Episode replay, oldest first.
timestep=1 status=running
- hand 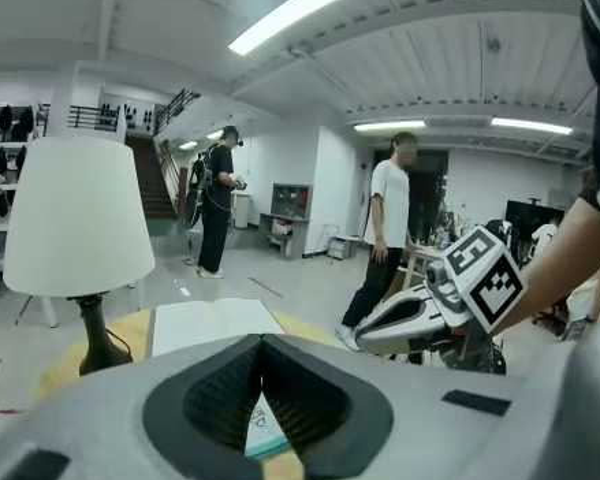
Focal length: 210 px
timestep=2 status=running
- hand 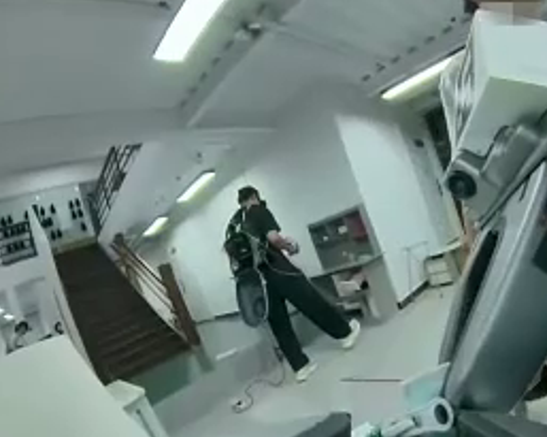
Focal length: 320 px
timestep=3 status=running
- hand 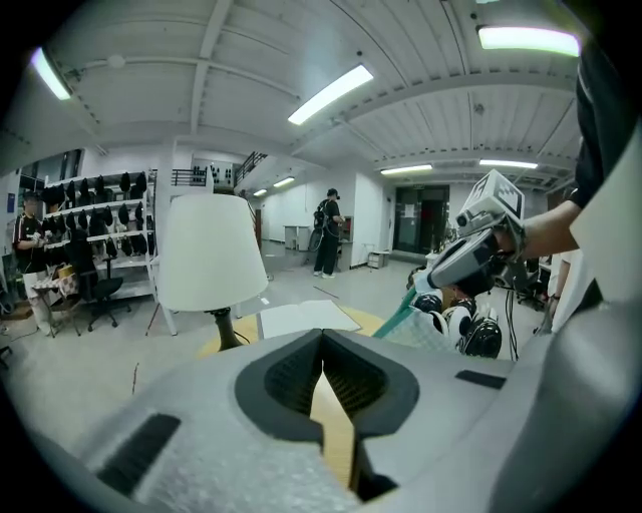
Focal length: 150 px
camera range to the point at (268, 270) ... 3.50 meters
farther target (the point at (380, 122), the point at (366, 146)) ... the point at (366, 146)
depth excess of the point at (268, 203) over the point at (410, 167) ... 2.50 meters
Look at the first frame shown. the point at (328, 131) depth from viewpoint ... 3.63 meters
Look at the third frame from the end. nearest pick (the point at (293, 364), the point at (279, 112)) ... the point at (293, 364)
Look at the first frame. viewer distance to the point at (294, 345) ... 0.10 meters
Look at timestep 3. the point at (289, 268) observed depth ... 3.65 meters
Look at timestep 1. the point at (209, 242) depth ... 2.25 meters
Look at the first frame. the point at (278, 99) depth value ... 3.38 meters
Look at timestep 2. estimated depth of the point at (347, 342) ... 3.02 meters
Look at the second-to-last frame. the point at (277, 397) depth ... 2.58 meters
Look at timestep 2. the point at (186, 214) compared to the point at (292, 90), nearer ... the point at (292, 90)
